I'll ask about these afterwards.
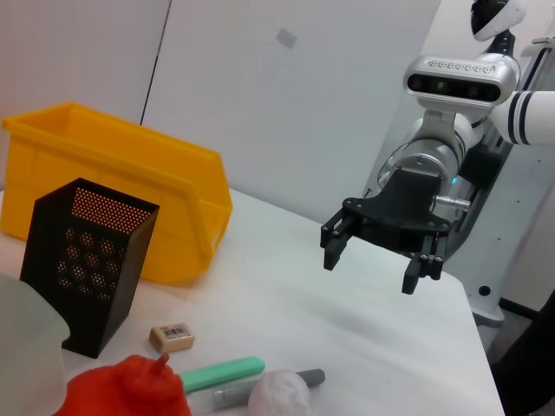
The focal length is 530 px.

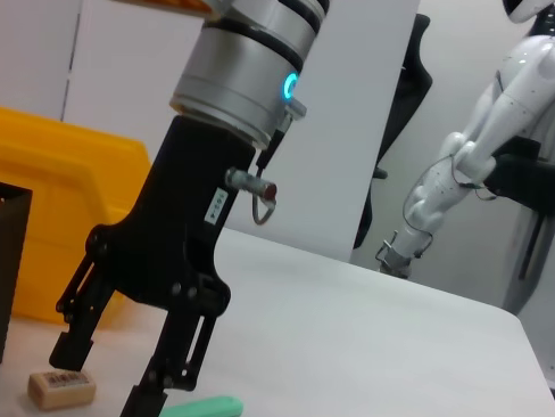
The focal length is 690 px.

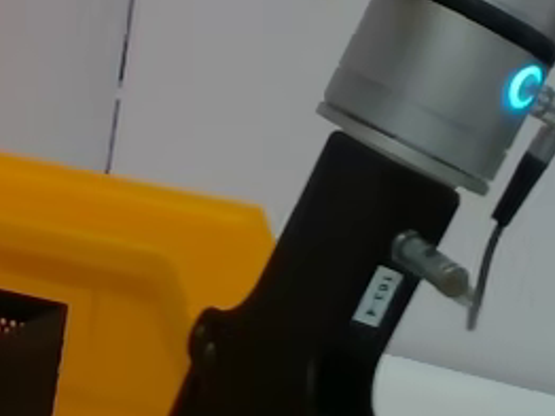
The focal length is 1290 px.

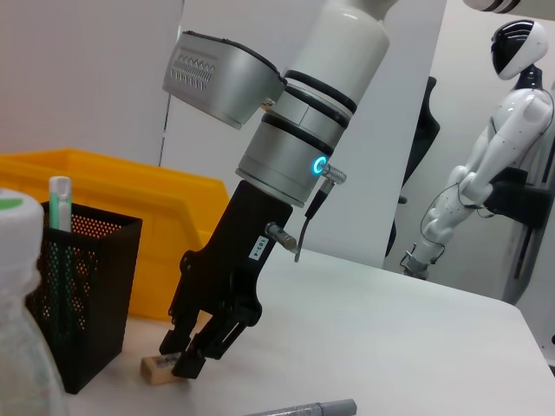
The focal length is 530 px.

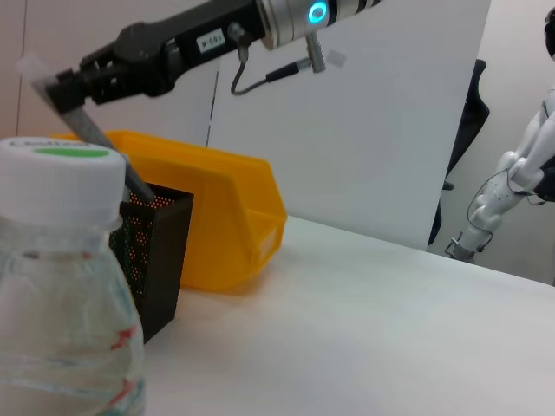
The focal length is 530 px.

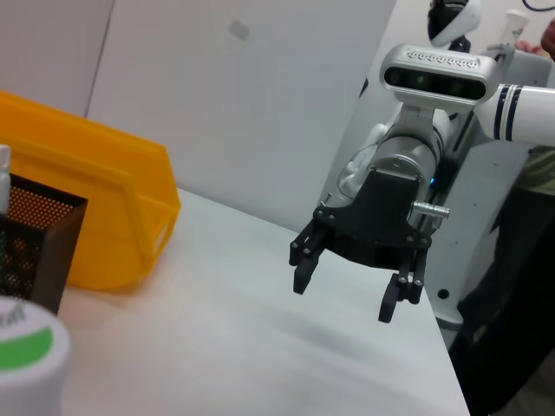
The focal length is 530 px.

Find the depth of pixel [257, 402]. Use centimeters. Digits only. 41.0
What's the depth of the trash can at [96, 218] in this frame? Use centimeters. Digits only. 44.8
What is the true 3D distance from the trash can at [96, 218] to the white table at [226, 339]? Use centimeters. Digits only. 15.6
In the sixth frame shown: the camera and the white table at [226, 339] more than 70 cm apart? nope
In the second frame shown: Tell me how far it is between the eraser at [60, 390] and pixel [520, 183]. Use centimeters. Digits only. 168.7
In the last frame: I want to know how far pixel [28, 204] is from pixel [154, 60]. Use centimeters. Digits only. 48.2
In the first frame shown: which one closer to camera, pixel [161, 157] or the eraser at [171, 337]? eraser at [171, 337]
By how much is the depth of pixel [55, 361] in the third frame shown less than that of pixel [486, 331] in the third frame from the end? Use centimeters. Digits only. 22.0
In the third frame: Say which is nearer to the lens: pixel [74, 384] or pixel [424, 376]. pixel [74, 384]
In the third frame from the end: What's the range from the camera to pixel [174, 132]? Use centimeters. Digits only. 87.8
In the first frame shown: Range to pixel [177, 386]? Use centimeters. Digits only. 31.2
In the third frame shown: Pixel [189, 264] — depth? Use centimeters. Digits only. 58.1
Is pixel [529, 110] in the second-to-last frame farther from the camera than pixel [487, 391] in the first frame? yep
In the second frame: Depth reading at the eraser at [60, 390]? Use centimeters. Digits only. 38.2
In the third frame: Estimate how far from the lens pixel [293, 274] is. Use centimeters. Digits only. 36.1
